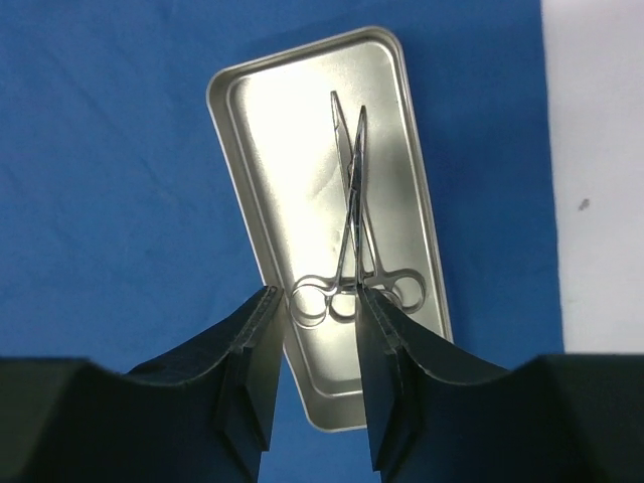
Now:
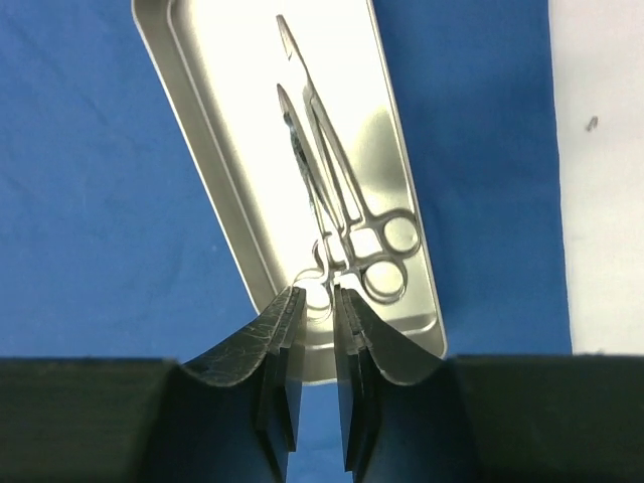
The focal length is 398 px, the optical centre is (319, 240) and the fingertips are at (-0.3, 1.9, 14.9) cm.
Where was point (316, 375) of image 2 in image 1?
[334, 423]
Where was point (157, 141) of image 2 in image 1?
[203, 200]
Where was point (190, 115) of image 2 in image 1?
[239, 181]
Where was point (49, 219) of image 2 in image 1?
[89, 266]
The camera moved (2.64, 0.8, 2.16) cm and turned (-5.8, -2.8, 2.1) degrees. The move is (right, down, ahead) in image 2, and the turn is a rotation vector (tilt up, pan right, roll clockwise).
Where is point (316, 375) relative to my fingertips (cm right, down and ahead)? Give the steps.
Match in image 1: (334, 423)
Lens distortion: small
With the camera's turn undone = (334, 423) rotated by (5.8, 2.8, -2.1) degrees = (358, 376)
Shift in x = 358 - 316 = 42 px
Pixels from centre = 358 - 319 = 39 px
Depth = (focal length × move right - pixels from centre × move ahead) / shift = (398 × 2.64 - 39 × 2.16) / 42 = (1050.72 - 84.24) / 42 = 966.48 / 42 = 23.0 cm
Right of the camera = (x - centre x) × depth / focal length = (316 - 319) × 23.0 / 398 = -0.2 cm
Down from the camera = (y - centre y) × depth / focal length = (375 - 240) × 23.0 / 398 = 7.8 cm
Offset = (right, down, depth) - fingertips = (-0.2, 7.8, 23.0) - (-0.3, 1.9, 14.9) = (0.1, 5.9, 8.1) cm
Between the fingers? no
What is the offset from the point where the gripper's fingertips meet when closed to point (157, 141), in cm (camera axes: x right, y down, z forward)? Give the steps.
Match in image 1: (203, 200)
Lens distortion: small
With the camera's turn undone = (203, 200) rotated by (5.8, 2.8, -2.1) degrees = (220, 164)
Shift in x = 220 - 157 = 63 px
Pixels from centre = 220 - 319 = -99 px
Depth = (focal length × move right - pixels from centre × move ahead) / shift = (398 × 2.64 - (-99) × 2.16) / 63 = (1050.72 - (-213.84)) / 63 = 1264.56 / 63 = 20.1 cm
Right of the camera = (x - centre x) × depth / focal length = (157 - 319) × 20.1 / 398 = -8.2 cm
Down from the camera = (y - centre y) × depth / focal length = (141 - 240) × 20.1 / 398 = -5.0 cm
Offset = (right, down, depth) - fingertips = (-8.2, -5.0, 20.1) - (-0.3, 1.9, 14.9) = (-7.9, -6.9, 5.2) cm
Between the fingers? no
